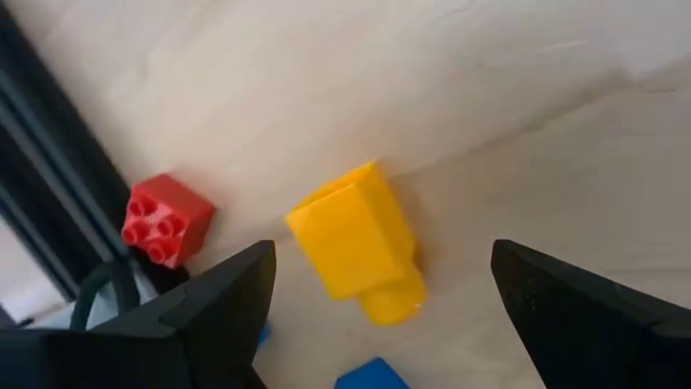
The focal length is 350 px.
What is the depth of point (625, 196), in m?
0.115
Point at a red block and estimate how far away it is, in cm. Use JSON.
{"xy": [168, 216], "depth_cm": 15.6}
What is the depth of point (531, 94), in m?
0.114
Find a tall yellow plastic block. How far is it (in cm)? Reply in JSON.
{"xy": [347, 223], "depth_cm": 11.7}
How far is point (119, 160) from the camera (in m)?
0.181
